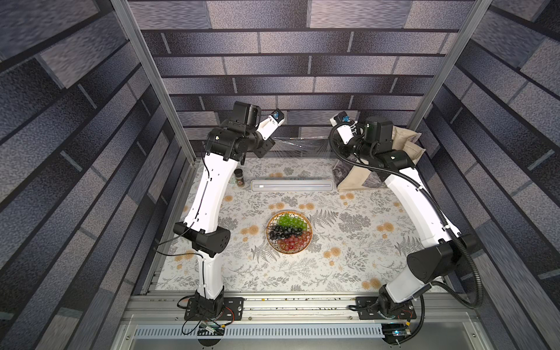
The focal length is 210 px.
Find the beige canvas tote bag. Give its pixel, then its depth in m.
(403, 139), 0.964 m
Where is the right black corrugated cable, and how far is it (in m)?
(422, 324), 0.711 m
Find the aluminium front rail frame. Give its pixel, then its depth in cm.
(442, 322), 73.8 cm
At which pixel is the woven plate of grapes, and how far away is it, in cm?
(289, 232), 89.9 cm
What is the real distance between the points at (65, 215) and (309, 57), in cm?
94.2
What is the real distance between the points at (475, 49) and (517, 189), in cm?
50.6
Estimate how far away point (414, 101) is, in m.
1.001
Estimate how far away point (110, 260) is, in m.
0.683
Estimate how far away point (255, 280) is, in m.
0.819
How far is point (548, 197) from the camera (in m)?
0.537
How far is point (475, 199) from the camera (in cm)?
74.1
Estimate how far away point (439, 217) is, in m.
0.457
